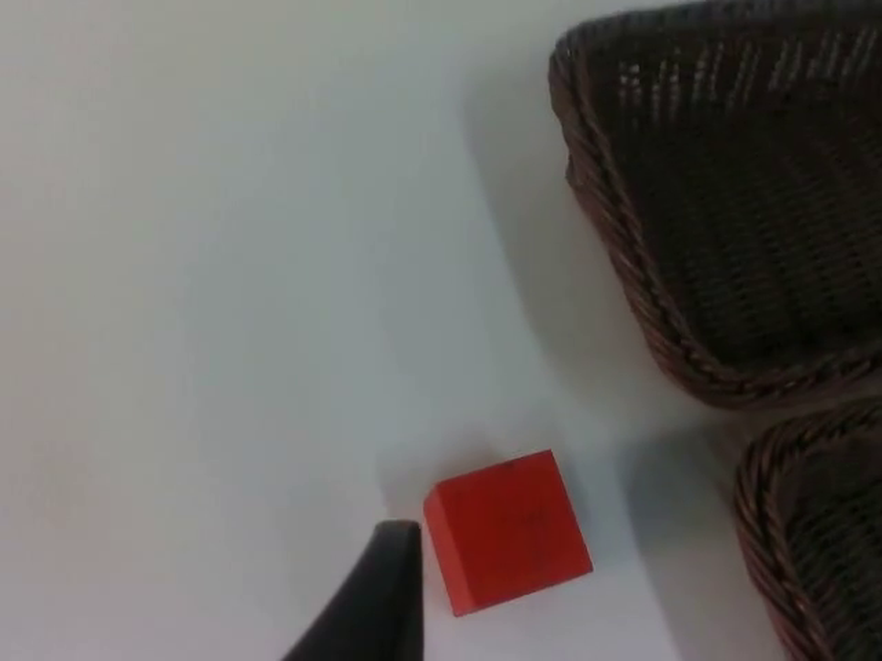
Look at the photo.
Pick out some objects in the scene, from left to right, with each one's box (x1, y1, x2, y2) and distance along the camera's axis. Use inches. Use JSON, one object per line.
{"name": "red cube", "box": [424, 450, 593, 616], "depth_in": 12.4}
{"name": "dark brown wicker basket", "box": [550, 0, 882, 408], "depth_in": 17.1}
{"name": "dark brown wicker basket", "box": [735, 399, 882, 661], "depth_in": 14.6}

